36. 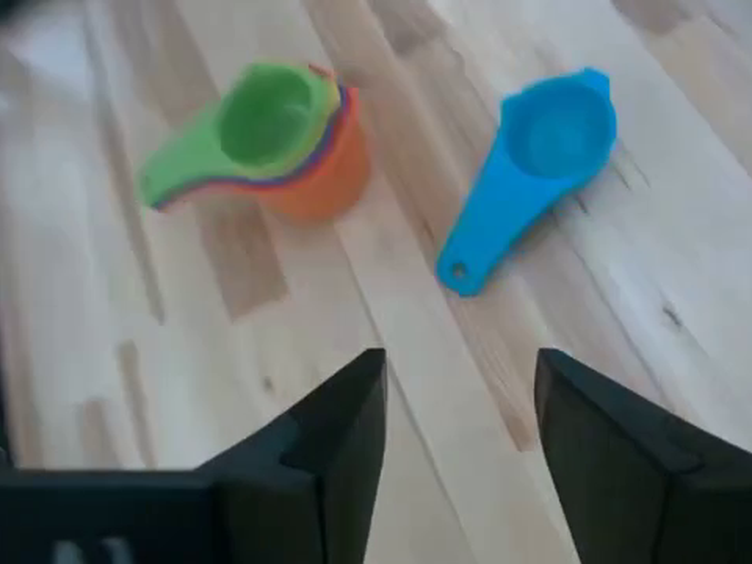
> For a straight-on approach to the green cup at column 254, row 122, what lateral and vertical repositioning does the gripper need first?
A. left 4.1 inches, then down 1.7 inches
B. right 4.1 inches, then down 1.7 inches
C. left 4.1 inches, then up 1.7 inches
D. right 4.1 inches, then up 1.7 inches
C
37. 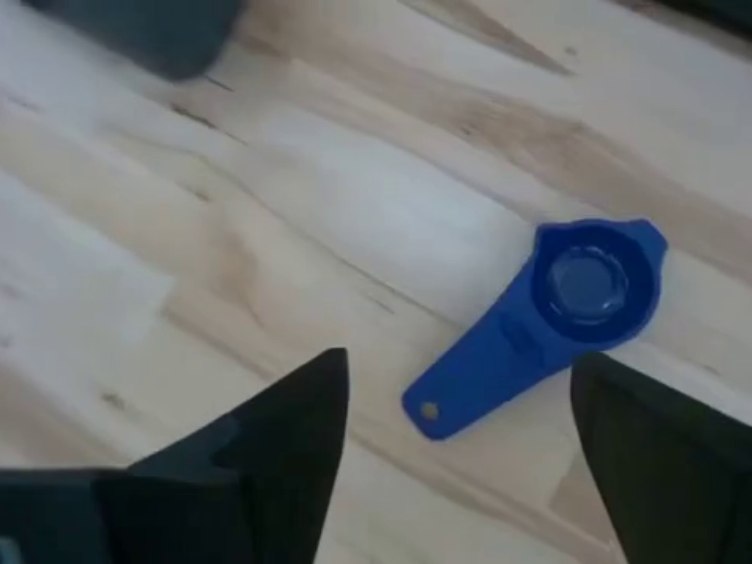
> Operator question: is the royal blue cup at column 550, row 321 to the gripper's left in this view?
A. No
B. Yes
A
